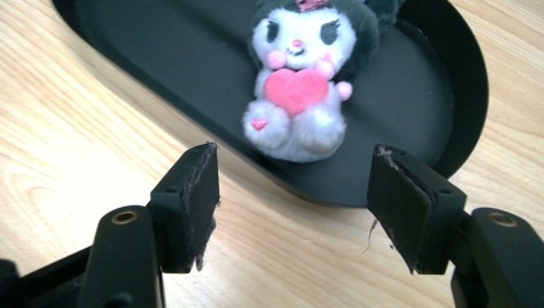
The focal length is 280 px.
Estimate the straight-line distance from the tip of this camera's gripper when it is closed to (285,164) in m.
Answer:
0.07

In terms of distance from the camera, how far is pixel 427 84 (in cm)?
19.1

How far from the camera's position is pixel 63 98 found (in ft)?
0.62

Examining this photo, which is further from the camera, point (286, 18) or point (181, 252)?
point (286, 18)

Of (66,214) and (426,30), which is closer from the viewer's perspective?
(66,214)

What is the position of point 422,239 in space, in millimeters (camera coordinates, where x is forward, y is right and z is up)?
(73, 40, -22)

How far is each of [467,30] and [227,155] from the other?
167mm

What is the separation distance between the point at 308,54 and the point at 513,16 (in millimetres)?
179

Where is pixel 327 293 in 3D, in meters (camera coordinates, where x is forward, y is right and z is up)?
(0.163, 0.034, -0.082)

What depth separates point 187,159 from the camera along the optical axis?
89 mm

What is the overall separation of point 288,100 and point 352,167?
6.9 centimetres

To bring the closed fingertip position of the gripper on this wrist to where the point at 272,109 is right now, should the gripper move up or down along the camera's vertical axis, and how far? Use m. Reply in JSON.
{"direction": "up", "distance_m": 0.031}

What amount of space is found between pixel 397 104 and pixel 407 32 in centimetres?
5.6

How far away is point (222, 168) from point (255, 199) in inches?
1.15

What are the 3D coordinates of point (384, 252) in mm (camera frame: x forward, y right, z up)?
(169, 69, -59)

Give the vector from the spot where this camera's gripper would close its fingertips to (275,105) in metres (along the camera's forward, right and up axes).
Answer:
(0.030, -0.007, 0.033)

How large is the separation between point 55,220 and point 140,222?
14.9cm

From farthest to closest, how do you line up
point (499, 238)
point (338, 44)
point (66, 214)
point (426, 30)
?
1. point (426, 30)
2. point (66, 214)
3. point (338, 44)
4. point (499, 238)

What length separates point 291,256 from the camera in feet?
0.55

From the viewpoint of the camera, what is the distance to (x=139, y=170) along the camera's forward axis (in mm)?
179

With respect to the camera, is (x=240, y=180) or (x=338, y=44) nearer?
(x=338, y=44)

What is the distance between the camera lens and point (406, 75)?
0.631 ft

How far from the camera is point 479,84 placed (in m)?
0.16

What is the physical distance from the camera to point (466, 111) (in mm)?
172

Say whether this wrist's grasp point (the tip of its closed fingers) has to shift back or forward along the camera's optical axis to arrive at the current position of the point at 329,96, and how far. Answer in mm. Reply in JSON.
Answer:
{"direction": "forward", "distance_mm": 29}

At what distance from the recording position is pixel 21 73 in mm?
193

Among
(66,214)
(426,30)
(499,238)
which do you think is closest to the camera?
(499,238)
